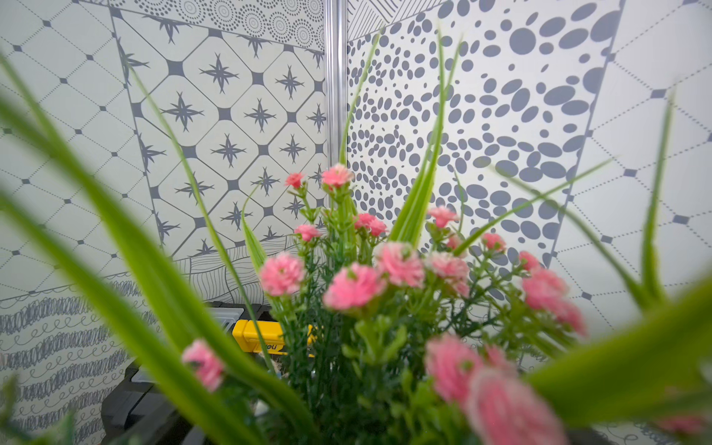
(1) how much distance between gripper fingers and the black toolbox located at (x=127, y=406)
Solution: around 13.9 in
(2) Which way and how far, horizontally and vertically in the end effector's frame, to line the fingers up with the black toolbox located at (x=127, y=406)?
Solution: left: 10.2 in, down: 8.6 in
